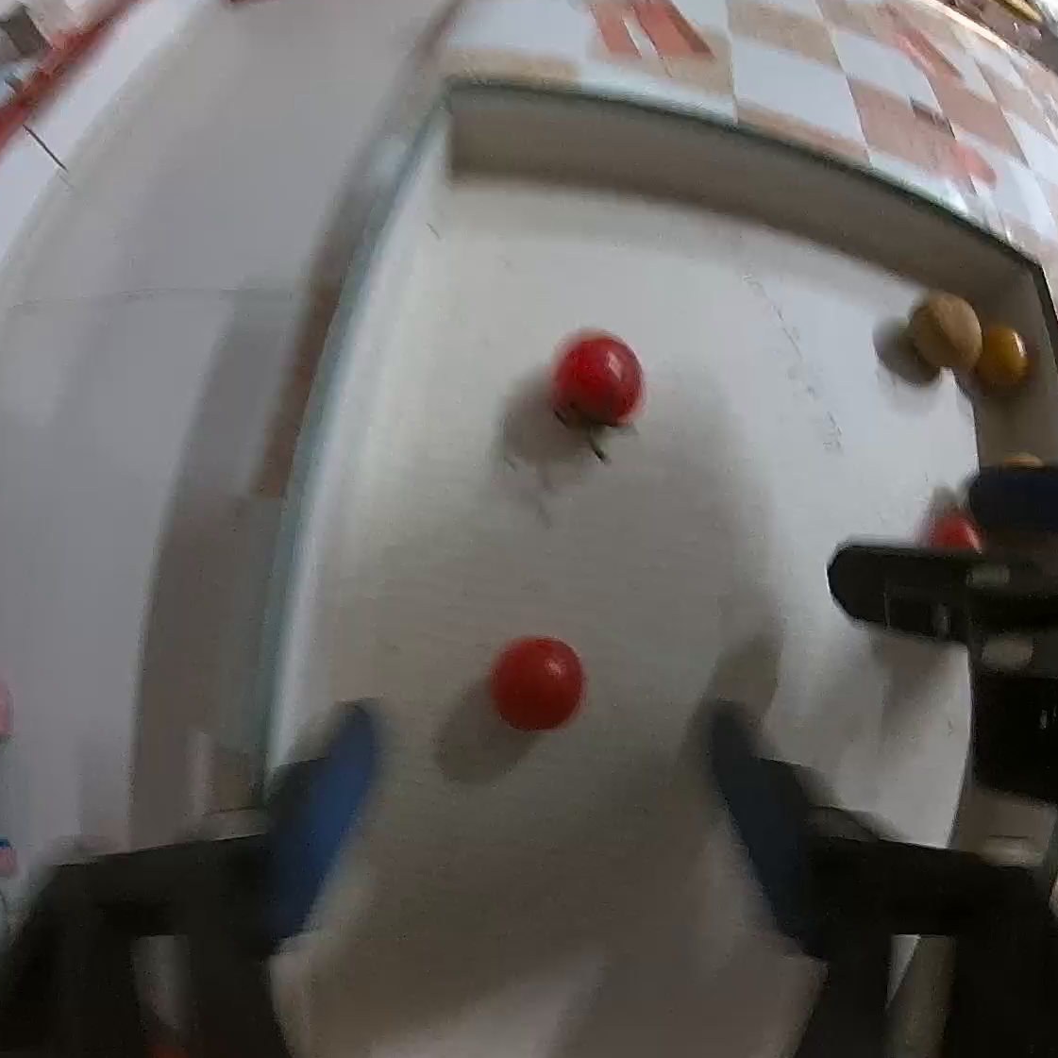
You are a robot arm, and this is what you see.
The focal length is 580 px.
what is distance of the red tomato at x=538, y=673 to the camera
I'd estimate 11.4cm.
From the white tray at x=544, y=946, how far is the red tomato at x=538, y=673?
My estimate is 7.5cm.
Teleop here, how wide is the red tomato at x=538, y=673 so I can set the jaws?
Around 1.9cm, I'd say.
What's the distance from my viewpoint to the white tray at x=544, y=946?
Approximately 12.3cm.
